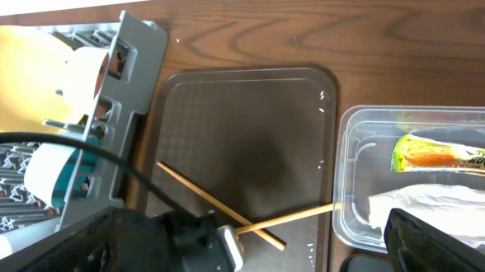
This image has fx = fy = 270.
Quick one: lateral offset from the jaws to the dish rack at column 134, row 38?
1. right: 189 mm
2. left: 189 mm
Answer: 2.
Robot, how far forward along the tool axis is the dish rack at column 134, row 38 from your fingertips?
1. 86 mm
2. 379 mm
3. 798 mm
4. 180 mm
Answer: 2.
